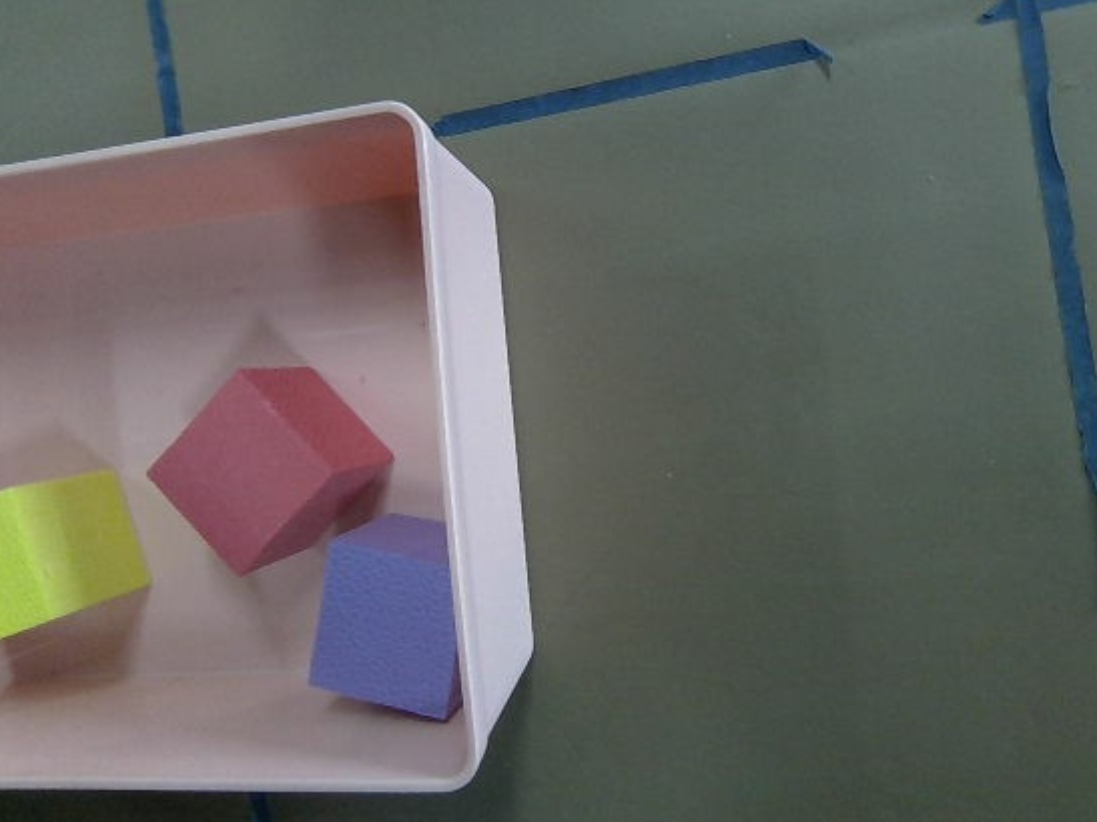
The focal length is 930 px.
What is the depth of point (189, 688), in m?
0.440
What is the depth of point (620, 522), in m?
0.416
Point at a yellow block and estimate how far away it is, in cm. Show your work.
Pixel: (57, 552)
Edge pixels: (18, 485), (61, 615)
Size in the image = sqrt((61 - 18)^2 + (615 - 485)^2) = 137 px
Real size ≈ 6.0 cm
Distance = focal length * real size / size in the image = 930 * 6.0 / 137 = 40.7 cm
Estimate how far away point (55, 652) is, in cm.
47.0
